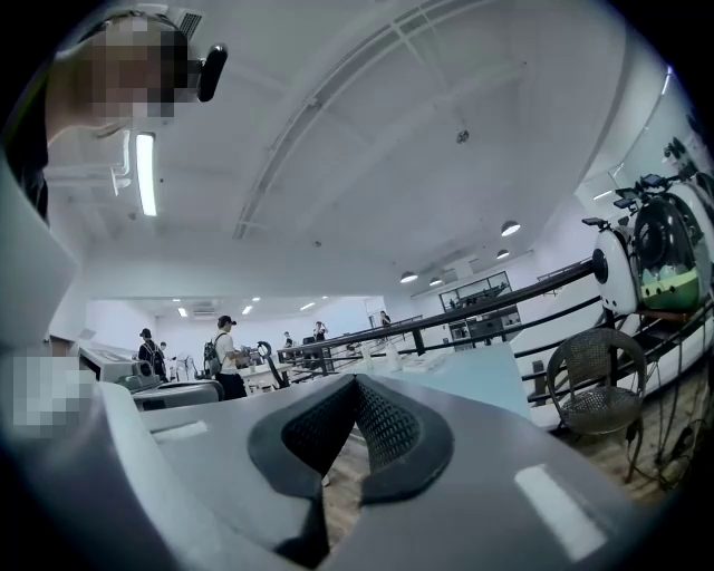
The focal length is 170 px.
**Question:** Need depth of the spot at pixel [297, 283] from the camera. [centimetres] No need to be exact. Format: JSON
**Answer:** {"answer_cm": 397}

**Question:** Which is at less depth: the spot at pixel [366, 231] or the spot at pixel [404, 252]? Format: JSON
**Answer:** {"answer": "spot at pixel [366, 231]"}

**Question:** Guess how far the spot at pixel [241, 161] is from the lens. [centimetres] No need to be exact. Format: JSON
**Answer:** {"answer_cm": 171}

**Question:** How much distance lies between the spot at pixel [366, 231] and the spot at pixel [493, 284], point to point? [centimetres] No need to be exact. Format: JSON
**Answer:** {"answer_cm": 523}

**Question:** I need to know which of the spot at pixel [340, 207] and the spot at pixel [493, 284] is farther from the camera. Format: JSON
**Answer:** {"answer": "spot at pixel [493, 284]"}

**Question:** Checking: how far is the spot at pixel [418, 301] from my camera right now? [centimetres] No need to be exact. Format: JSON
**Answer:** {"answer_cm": 664}

